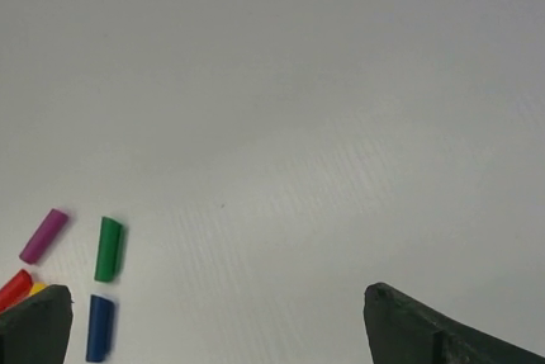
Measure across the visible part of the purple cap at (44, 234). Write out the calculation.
True span ≈ 4.1 cm
Edge pixels: (24, 262), (62, 212)
Apparent span = √((62 − 24)² + (262 − 212)²) = 63 px
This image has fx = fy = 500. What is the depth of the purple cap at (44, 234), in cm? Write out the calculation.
Distance from the camera = focal length × true span ÷ apparent span = 500 × 4.1 ÷ 63 = 32.5 cm
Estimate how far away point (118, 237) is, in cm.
32.2
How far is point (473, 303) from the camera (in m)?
0.268
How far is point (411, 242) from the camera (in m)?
0.282
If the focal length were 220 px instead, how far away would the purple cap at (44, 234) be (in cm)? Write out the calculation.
Distance from the camera = focal length × true span ÷ apparent span = 220 × 4.1 ÷ 63 = 14.3 cm
